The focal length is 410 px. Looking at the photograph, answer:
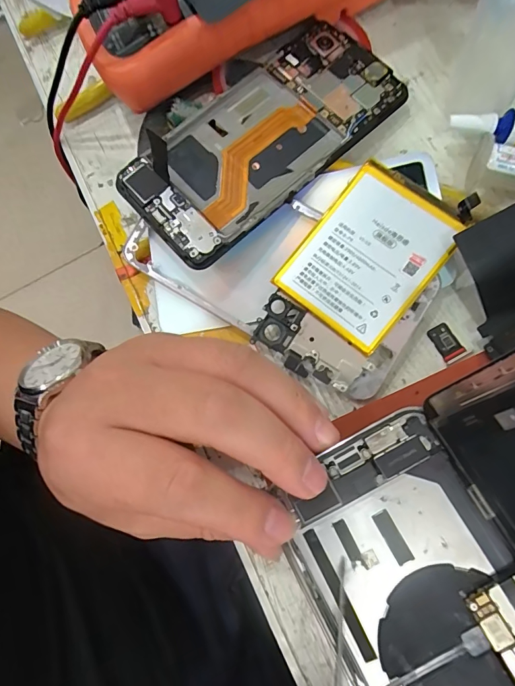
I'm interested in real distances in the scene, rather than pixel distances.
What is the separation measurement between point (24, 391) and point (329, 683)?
197mm

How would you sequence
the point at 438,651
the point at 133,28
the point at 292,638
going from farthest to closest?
the point at 133,28 > the point at 292,638 > the point at 438,651

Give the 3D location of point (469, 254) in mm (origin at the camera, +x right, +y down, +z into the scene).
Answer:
(95, -40, 182)

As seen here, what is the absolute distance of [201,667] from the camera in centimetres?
35.7

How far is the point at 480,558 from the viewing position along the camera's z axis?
5.82 inches

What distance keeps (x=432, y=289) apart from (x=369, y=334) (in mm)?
37

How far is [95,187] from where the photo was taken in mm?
254

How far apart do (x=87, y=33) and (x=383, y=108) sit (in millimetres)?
165

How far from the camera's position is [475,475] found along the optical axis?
14.3 cm

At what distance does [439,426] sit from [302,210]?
12.8 centimetres

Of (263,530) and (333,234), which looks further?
(333,234)

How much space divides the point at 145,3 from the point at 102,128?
0.08 meters

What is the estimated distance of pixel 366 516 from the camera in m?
0.16

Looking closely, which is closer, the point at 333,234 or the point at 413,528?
the point at 413,528

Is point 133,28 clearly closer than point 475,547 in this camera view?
No

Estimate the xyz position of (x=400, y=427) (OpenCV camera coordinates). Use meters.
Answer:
(0.056, 0.033, 0.159)

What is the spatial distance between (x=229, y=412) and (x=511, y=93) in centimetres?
20.9

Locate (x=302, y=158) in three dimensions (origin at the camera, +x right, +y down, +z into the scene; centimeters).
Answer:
(2.3, -9.7, 21.3)

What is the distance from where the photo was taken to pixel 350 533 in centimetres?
15.7

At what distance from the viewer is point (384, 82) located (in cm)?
21.9

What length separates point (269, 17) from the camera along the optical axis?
8.52 inches

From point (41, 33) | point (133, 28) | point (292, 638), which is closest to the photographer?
point (292, 638)

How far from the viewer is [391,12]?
0.808 feet
